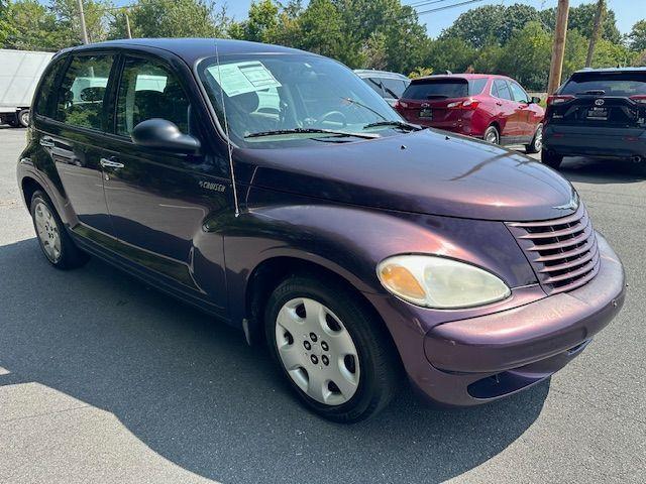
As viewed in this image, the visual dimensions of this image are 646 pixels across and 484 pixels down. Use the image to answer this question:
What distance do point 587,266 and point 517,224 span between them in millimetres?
494

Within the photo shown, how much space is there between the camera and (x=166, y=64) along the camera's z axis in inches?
119

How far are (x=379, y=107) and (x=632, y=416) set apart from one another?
2.32 metres

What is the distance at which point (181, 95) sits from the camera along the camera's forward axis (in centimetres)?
292

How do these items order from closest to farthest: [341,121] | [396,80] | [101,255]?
1. [341,121]
2. [101,255]
3. [396,80]

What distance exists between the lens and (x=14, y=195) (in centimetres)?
754

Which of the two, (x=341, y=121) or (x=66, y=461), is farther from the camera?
(x=341, y=121)

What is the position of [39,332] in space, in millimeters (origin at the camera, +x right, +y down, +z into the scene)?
(-1877, 599, 3441)

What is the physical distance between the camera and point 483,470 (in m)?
2.21

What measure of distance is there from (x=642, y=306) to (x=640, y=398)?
50.4 inches

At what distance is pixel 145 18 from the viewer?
5438 centimetres

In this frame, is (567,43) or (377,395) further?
(567,43)

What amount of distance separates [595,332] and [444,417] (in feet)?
2.64

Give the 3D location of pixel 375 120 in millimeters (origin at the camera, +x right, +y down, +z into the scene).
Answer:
(340, -779, 3326)

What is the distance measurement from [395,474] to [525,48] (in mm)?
58178

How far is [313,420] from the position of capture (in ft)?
8.28

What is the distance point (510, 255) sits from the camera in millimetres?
2139

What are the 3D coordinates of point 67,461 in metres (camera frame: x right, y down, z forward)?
(-1.13, 0.97, 2.29)

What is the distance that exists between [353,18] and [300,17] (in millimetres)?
24449

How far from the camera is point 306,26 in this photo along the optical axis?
4759cm

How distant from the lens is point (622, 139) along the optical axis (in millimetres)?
7793

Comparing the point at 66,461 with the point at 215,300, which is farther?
the point at 215,300

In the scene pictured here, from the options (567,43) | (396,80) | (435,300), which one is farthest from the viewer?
(567,43)
